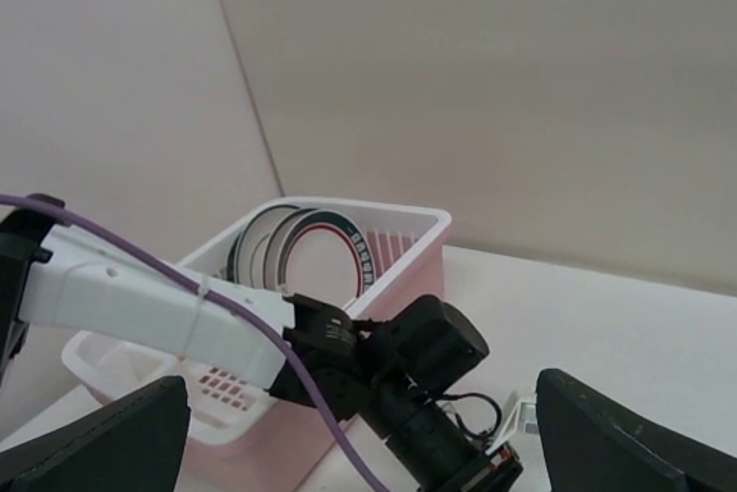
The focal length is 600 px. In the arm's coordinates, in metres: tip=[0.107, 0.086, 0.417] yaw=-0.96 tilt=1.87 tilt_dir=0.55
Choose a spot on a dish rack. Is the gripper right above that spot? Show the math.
Dish rack: at (255, 447)
Going straight down, the gripper lands: below the picture
Gap right in the picture: about -0.168 m
Gap up in the picture: about 0.279 m
Picture right, in the arm's axes = (cos(yaw), sin(yaw)) = (cos(-0.96), sin(-0.96)) = (0.574, -0.819)
Picture up, in the arm's axes = (-sin(yaw), cos(yaw)) = (0.819, 0.574)
Move = gap right * picture right + gap up * picture up = -0.168 * (0.574, -0.819) + 0.279 * (0.819, 0.574) = (0.132, 0.298) m
New position = tip + move = (0.107, 0.086) + (0.132, 0.298) = (0.239, 0.384) m
Length of the move = sqrt(0.132^2 + 0.298^2) = 0.326 m
Lined up (within 0.02 m)? 0.326 >= 0.02, so no
